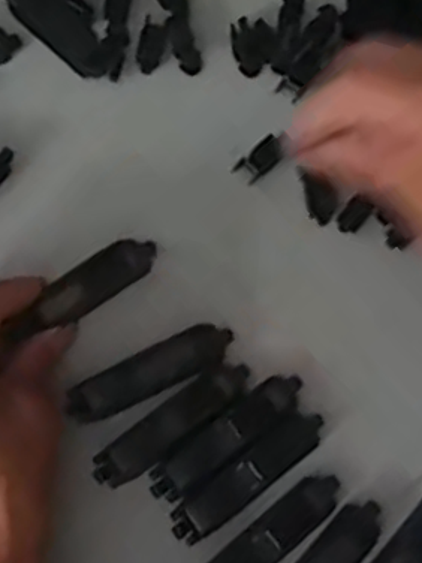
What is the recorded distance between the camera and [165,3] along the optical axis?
1.403 feet

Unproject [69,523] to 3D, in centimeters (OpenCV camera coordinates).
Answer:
(-5.7, 9.7, 36.0)

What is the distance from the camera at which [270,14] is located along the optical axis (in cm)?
42.3

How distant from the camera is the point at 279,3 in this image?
0.423 m

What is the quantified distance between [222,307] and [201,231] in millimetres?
37

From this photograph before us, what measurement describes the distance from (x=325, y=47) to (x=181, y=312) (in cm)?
14.8

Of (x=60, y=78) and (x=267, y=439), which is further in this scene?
(x=60, y=78)

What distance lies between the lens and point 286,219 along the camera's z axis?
15.87 inches

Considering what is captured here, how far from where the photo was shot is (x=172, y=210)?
404 millimetres

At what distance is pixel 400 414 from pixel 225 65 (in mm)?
185

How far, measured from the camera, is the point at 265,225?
40.3cm

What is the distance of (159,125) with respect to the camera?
0.415 m

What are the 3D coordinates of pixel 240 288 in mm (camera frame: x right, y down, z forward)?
(13, 3, 397)

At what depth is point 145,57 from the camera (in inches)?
16.63

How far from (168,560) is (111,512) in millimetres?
31

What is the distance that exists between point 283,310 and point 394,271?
0.054 metres

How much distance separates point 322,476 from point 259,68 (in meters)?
0.194

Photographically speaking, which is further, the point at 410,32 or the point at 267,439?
the point at 410,32

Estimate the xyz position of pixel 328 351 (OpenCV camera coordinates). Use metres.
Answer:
(0.053, 0.031, 0.394)

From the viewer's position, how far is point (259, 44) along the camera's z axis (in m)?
0.422
